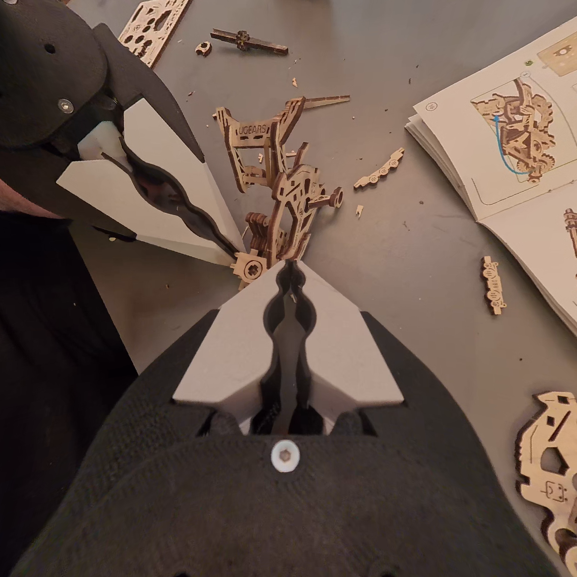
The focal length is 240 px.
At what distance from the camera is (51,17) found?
0.108 meters

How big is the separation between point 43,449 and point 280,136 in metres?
0.269

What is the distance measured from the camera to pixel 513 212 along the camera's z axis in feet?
0.450

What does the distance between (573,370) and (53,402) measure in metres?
0.332

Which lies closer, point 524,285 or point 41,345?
point 524,285

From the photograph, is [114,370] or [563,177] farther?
[114,370]

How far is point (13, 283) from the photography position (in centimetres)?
22.4

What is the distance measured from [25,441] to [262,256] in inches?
8.77

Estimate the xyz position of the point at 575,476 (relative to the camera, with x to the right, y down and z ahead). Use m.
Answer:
(0.121, 0.079, 0.102)

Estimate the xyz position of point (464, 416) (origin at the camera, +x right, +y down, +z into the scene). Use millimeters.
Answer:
(44, 32, 60)

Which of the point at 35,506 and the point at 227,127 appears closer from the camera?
the point at 227,127

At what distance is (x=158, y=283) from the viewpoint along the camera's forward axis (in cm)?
19.1

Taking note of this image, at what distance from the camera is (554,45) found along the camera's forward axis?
0.141m

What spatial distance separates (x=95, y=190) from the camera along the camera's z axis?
0.409 feet

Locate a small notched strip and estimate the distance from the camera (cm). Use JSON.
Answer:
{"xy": [493, 284], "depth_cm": 12.9}

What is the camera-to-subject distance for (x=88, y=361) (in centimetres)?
21.3

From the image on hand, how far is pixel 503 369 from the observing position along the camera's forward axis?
0.121m

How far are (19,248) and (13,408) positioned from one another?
0.515 feet
